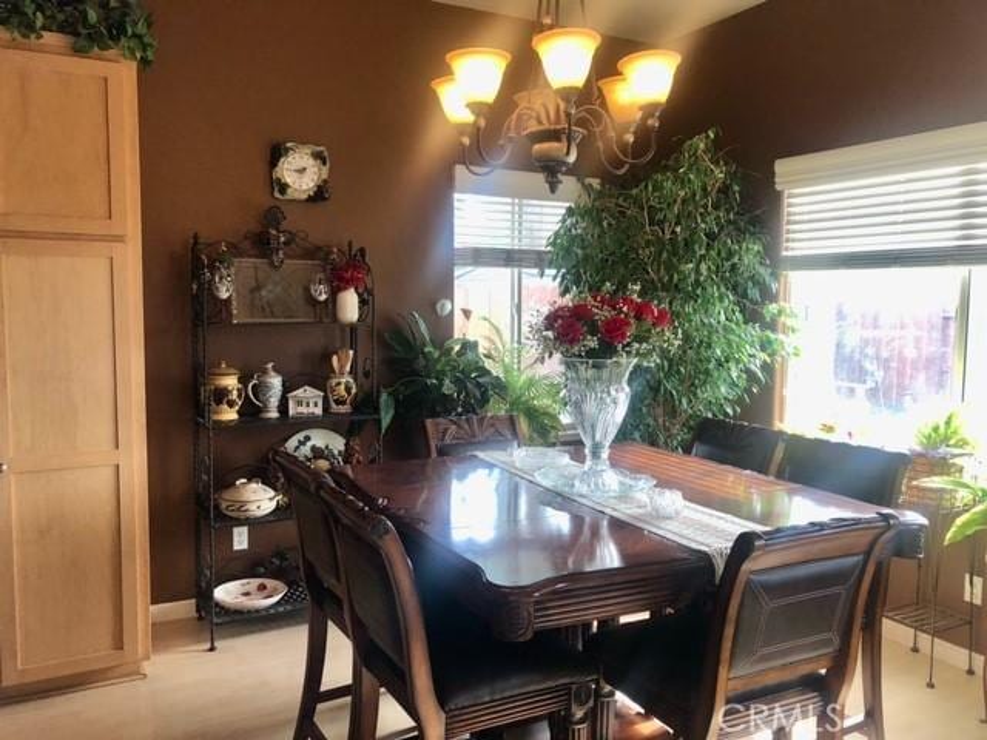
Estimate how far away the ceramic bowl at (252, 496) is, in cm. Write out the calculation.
Endpoints: (216, 498), (280, 498)
Physical span ≈ 27.4 cm
Span in the image = 280 - 216 = 64 px
Focal length ≈ 830 px
Distance from the camera = focal length × physical span / span in the image = 830 × 27.4 / 64 = 355.3 cm
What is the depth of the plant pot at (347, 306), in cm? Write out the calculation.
Endpoints: (347, 288), (347, 324)
Physical span ≈ 16.6 cm
Span in the image = 324 - 288 = 36 px
Distance from the camera = focal length × physical span / span in the image = 830 × 16.6 / 36 = 382.7 cm
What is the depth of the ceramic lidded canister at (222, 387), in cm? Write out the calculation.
Endpoints: (224, 361), (224, 422)
Physical span ≈ 25.9 cm
Span in the image = 422 - 361 = 61 px
Distance from the camera = focal length × physical span / span in the image = 830 × 25.9 / 61 = 352.4 cm
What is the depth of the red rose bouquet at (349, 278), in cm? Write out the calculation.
Endpoints: (330, 275), (368, 275)
Physical span ≈ 17.4 cm
Span in the image = 368 - 330 = 38 px
Distance from the camera = focal length × physical span / span in the image = 830 × 17.4 / 38 = 380.1 cm
